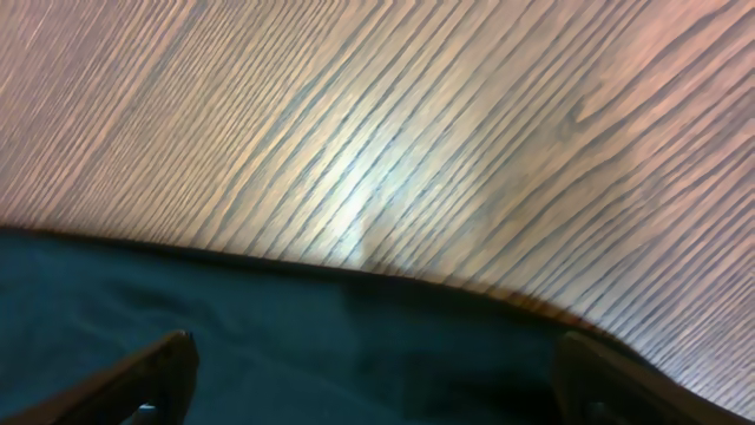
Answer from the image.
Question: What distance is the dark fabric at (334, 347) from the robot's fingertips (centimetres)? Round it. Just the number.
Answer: 14

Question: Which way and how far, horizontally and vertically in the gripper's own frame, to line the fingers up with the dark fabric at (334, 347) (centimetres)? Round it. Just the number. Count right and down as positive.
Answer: (-2, 9)

